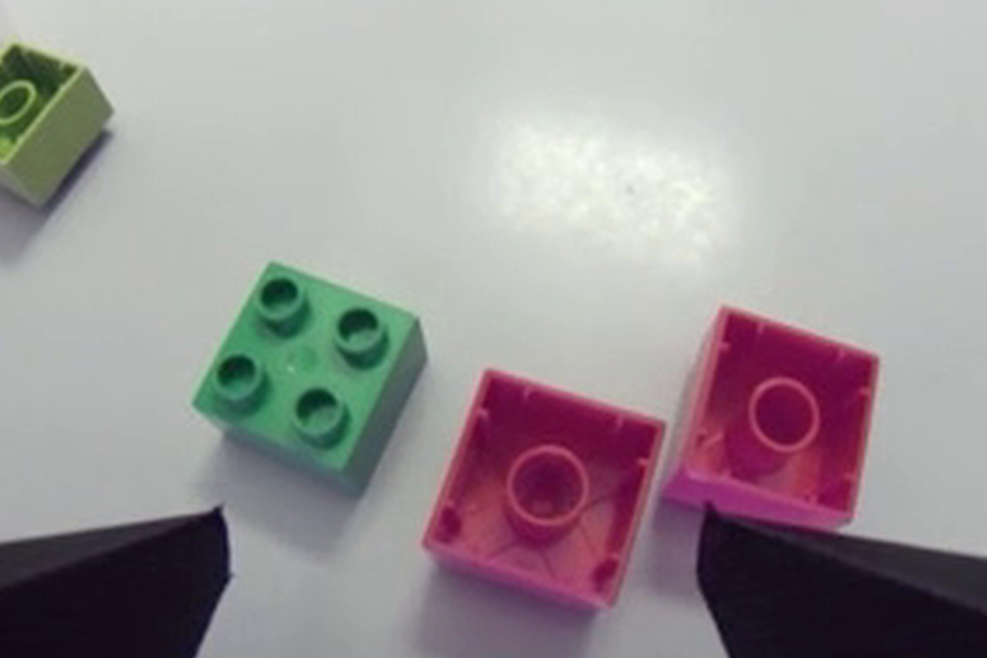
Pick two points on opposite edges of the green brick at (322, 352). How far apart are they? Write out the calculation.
True span ≈ 3.2 cm
Opposite edges: (275, 453), (351, 292)
Span in the image = √((351 − 275)² + (453 − 292)²) = 178 px
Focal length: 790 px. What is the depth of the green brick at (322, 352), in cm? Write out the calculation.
Distance from the camera = focal length × true span ÷ span in the image = 790 × 3.2 ÷ 178 = 14.2 cm
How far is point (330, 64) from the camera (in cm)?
19.0
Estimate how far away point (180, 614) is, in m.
0.09
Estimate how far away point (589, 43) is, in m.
0.19
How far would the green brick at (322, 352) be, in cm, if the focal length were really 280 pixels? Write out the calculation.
Distance from the camera = focal length × true span ÷ span in the image = 280 × 3.2 ÷ 178 = 5.0 cm
